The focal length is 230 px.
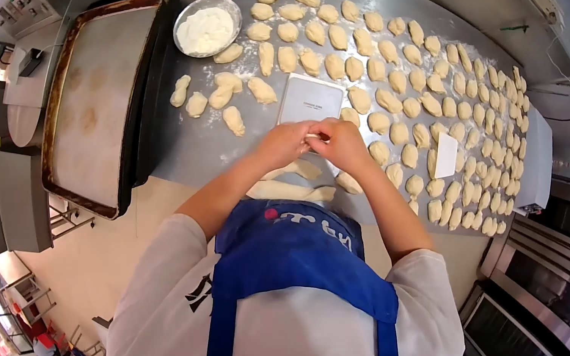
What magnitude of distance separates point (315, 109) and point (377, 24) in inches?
12.79

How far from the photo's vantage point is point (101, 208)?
0.463 m

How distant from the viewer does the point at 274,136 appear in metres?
0.460

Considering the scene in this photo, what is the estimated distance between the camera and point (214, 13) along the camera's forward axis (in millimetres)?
499

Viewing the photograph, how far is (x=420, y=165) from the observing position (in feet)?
1.946

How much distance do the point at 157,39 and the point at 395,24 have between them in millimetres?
651

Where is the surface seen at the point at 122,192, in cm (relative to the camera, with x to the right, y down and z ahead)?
(-38.3, 4.2, 45.2)

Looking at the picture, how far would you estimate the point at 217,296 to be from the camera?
0.701 feet

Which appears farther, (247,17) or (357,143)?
(247,17)

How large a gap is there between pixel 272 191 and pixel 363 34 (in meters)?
0.494

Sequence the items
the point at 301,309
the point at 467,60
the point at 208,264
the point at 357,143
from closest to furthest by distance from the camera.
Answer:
the point at 301,309 → the point at 208,264 → the point at 357,143 → the point at 467,60

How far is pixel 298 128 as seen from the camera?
0.445m

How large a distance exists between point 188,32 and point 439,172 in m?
0.805

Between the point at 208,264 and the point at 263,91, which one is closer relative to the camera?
the point at 208,264

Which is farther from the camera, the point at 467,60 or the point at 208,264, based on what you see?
the point at 467,60

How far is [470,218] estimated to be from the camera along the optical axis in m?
0.592

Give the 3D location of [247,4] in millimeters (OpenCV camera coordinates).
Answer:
(-103, -499, 526)

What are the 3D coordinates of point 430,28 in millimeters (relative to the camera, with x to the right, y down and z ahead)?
(466, -451, 507)

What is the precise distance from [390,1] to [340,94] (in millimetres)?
372

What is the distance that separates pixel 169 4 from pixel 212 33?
16.0 cm

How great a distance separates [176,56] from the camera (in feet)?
1.752

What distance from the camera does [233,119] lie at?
1.816 ft

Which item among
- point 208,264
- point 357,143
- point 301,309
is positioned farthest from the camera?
point 357,143
